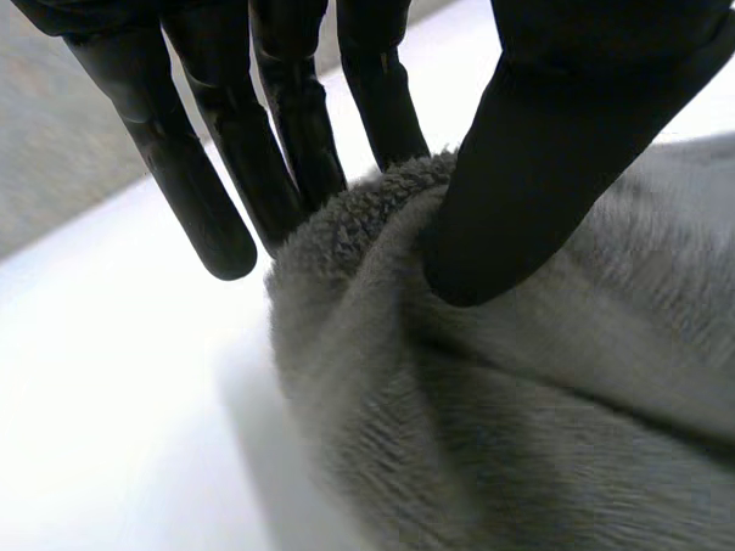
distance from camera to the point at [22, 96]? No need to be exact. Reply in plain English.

From where the picture was taken, the point at [22, 96] is about 20 inches away.

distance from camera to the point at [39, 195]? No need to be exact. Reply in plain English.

From where the picture was taken, the point at [39, 195] is about 22 inches away.

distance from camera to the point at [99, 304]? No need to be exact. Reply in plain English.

From where the picture was taken, the point at [99, 304] is about 15 inches away.

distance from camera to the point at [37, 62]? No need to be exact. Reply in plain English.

From where the picture was taken, the point at [37, 62] is about 20 inches away.

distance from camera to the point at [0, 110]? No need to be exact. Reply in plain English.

From where the picture was taken, the point at [0, 110] is about 20 inches away.

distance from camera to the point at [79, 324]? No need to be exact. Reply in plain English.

From where the picture was taken, the point at [79, 324] is about 14 inches away.

